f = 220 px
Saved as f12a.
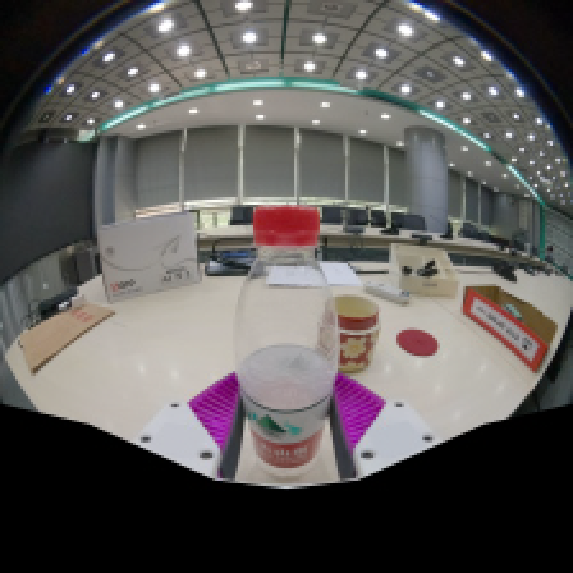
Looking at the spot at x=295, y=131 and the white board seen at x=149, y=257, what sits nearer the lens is the white board seen at x=149, y=257.
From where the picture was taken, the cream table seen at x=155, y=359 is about 31 centimeters away.
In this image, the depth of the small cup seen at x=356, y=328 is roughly 28 centimeters.
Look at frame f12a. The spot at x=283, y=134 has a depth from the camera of 439 centimeters.
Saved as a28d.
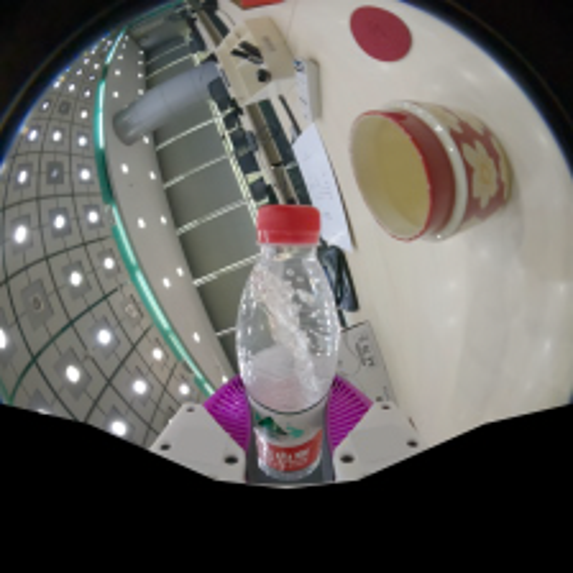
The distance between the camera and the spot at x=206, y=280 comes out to 501 centimeters.
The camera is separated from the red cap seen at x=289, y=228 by 9 centimeters.
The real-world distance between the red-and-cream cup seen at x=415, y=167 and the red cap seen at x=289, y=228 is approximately 7 centimeters.
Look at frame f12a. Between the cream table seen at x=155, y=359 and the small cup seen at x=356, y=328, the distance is 32 centimeters.
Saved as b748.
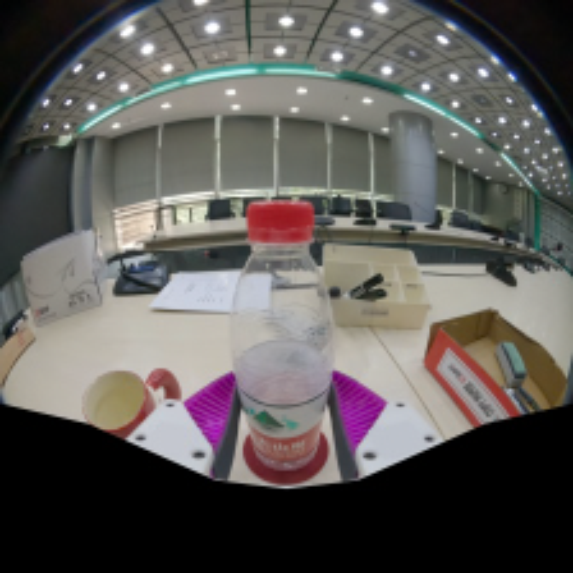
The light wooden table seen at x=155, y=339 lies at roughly 36 centimeters from the camera.
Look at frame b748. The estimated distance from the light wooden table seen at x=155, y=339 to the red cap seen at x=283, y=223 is 39 centimeters.
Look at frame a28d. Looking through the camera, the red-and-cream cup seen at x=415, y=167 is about 8 centimeters away.
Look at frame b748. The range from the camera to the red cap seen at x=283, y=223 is 9 centimeters.
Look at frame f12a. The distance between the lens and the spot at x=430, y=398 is 23 centimeters.
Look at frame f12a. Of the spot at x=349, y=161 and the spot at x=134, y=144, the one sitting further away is the spot at x=349, y=161.
